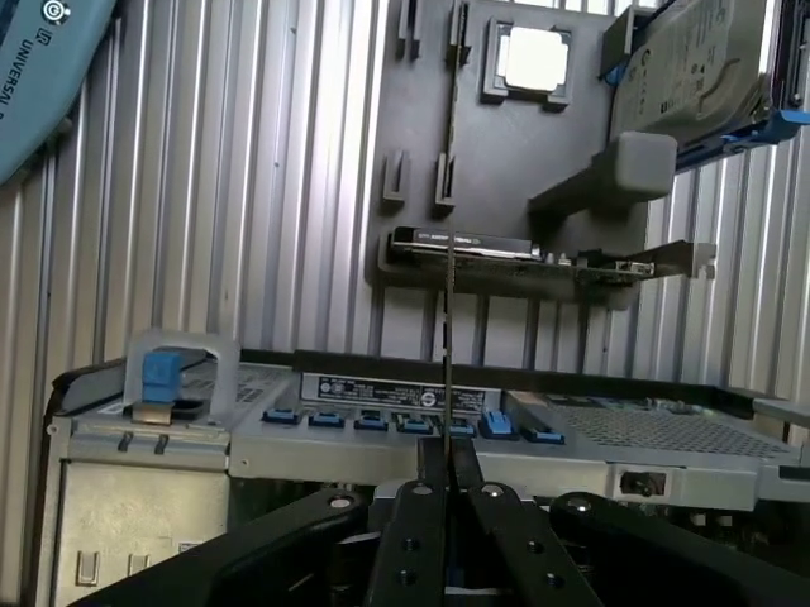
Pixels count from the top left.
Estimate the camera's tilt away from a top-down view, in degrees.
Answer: 4
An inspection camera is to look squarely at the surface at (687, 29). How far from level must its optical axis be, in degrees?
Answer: 2
